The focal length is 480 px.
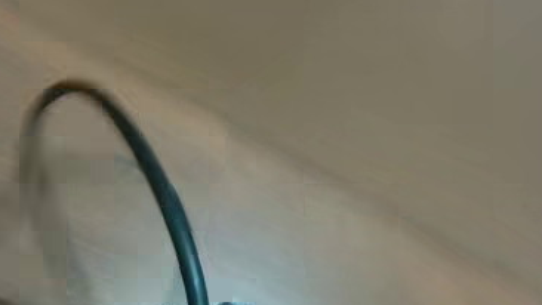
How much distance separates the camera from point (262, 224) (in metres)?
0.511

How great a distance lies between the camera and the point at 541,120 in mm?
393

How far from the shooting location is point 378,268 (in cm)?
54.9

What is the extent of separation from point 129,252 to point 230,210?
113mm

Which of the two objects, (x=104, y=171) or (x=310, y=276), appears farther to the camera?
(x=310, y=276)

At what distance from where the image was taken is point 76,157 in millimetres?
454

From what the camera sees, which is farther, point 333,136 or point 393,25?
point 333,136

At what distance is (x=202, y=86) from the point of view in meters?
0.500

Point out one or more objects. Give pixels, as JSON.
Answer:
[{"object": "black cable", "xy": [157, 188]}]

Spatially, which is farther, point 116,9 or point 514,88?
point 116,9

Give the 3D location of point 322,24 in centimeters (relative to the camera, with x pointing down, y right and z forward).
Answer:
(-9.8, 3.8, 38.0)

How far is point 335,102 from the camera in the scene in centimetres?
45.4

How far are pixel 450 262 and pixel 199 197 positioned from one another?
31.3 cm

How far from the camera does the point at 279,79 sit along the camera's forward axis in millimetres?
453

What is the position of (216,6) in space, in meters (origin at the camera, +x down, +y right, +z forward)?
(-0.120, -0.046, 0.398)

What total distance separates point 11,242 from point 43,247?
2.9 cm

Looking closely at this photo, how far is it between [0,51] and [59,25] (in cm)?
6.6

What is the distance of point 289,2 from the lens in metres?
0.371
